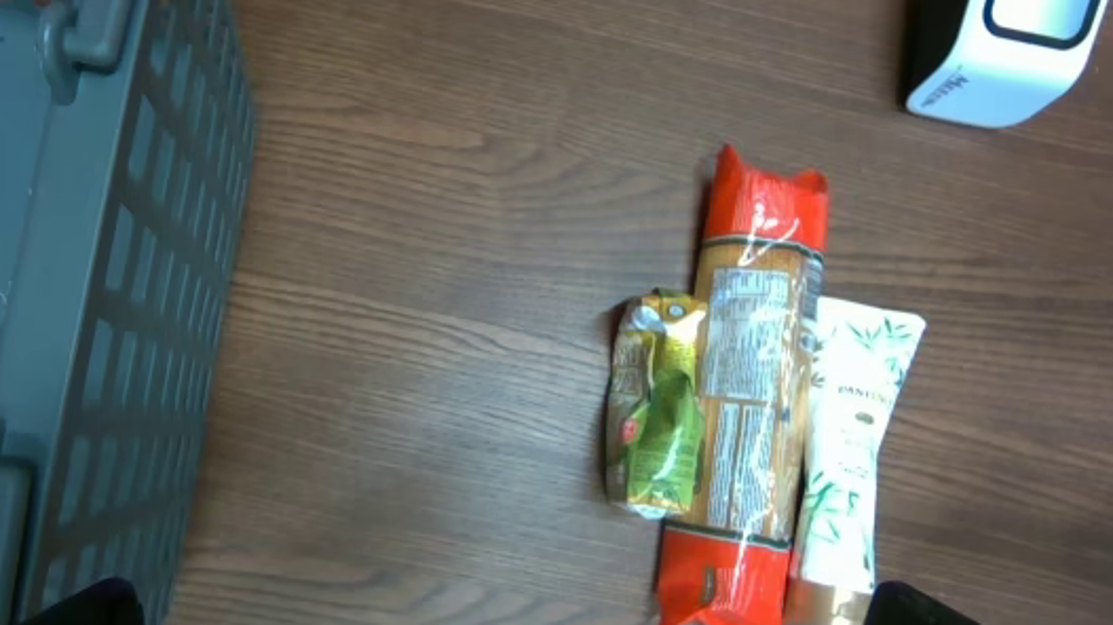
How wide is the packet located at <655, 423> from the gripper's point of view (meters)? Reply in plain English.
To fit around the packet located at <655, 423>, the fingers should spread 0.051 metres.
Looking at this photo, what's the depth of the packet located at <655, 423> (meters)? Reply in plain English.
Relative to the camera, the packet located at <655, 423> sits at a depth of 0.389 metres.
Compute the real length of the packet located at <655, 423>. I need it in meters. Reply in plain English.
The real-world length of the packet located at <655, 423> comes to approximately 0.130 metres.
